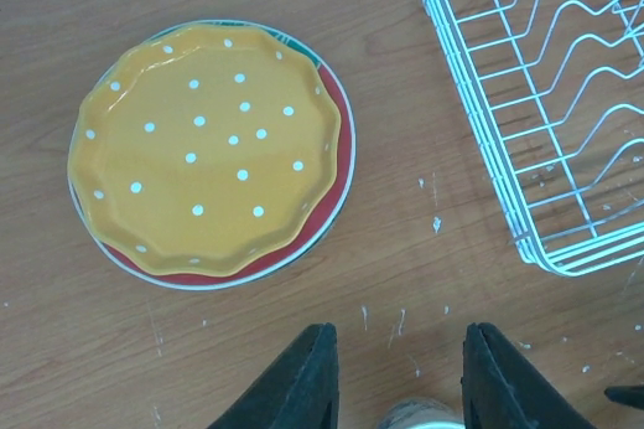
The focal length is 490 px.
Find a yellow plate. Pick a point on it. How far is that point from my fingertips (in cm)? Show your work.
Where the fingertips would meet: at (399, 352), depth ≈ 9.5 cm
Yellow plate: at (202, 155), depth ≈ 36.4 cm
Ahead = object depth - fingertip depth = 36.4 - 9.5 = 26.9 cm
Right of the fingertips ≈ -14.4 cm
Down from the fingertips ≈ -5.0 cm
Straight-line distance = √(ahead² + right² + down²) = √(26.9² + (-14.4)² + (-5.0)²) = 30.9 cm
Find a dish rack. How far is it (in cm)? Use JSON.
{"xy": [628, 110], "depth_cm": 44.7}
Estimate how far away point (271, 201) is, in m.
0.356
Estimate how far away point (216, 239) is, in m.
0.347
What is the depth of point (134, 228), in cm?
34.7
